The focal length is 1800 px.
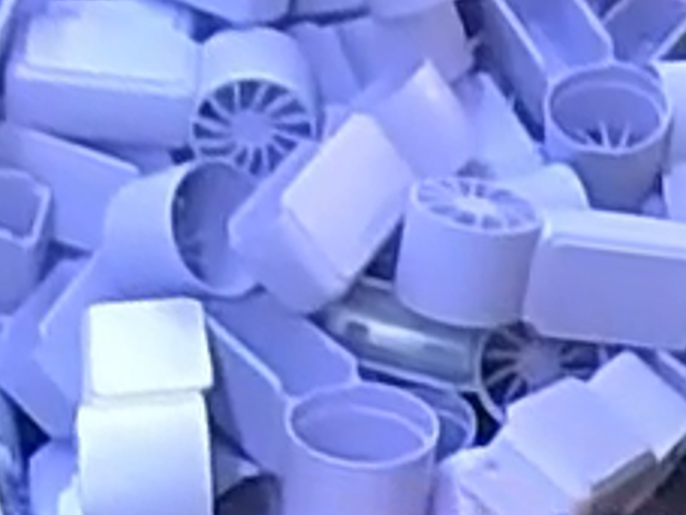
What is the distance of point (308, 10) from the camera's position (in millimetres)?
579

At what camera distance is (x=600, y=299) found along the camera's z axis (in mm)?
514

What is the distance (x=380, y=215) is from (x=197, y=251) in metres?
0.064

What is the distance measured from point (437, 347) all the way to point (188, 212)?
8.5 centimetres

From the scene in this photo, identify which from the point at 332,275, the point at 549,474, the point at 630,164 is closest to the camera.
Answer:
the point at 549,474

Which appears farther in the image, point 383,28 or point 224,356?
point 383,28

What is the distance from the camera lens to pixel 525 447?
1.465 ft

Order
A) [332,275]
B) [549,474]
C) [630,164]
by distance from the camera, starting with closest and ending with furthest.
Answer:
[549,474]
[332,275]
[630,164]

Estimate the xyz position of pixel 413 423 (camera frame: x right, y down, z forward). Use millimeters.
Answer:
(19, 45, 485)

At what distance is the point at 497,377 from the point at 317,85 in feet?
0.370

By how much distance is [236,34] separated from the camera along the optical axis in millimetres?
572

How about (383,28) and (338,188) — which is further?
(383,28)

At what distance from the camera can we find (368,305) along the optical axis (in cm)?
54.4

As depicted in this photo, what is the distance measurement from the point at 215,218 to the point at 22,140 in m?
0.063

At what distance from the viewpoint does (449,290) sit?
51.1cm

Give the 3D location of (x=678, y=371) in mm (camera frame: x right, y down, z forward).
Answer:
(97, 33, 514)

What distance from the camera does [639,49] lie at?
664 mm

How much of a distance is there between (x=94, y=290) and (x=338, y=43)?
12.2 centimetres

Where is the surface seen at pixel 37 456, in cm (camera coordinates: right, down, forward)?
(-8.7, 5.7, 53.1)

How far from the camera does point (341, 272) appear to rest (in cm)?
49.8

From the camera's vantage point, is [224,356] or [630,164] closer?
[224,356]

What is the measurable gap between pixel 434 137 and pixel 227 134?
66 millimetres

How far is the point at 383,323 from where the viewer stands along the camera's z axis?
54.9 cm
